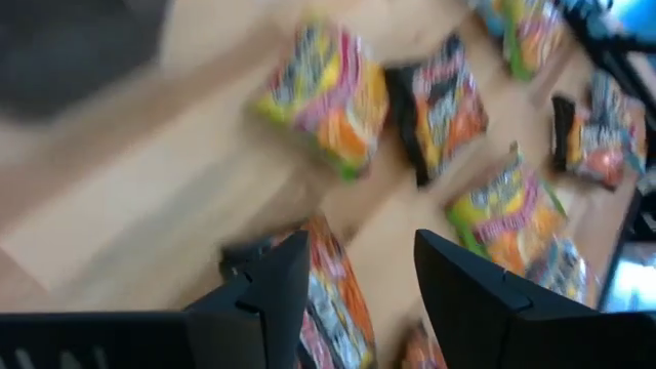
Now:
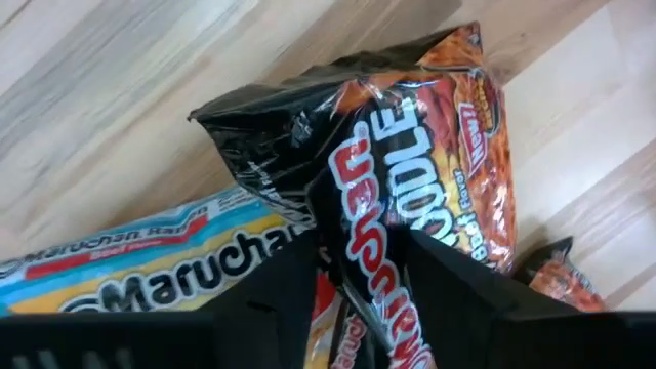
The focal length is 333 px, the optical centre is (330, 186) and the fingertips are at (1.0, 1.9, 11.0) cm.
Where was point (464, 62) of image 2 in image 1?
[321, 229]
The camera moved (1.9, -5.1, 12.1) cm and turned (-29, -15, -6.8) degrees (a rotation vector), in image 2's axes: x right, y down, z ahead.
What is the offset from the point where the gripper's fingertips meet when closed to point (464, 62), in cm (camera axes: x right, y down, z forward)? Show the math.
Match in image 1: (321, 229)
Lens distortion: too large to triangulate
Estimated depth ≈ 10.9 cm
Right of the camera = (x - centre x) × depth / focal length = (464 - 330) × 10.9 / 333 = 4.4 cm
Down from the camera = (y - centre y) × depth / focal length = (62 - 186) × 10.9 / 333 = -4.1 cm
Offset = (right, down, depth) - fingertips = (4.4, -4.1, 10.9) - (1.0, 1.9, 11.0) = (3.4, -6.0, -0.1) cm
If I closed now, would that point be between the fingertips? no
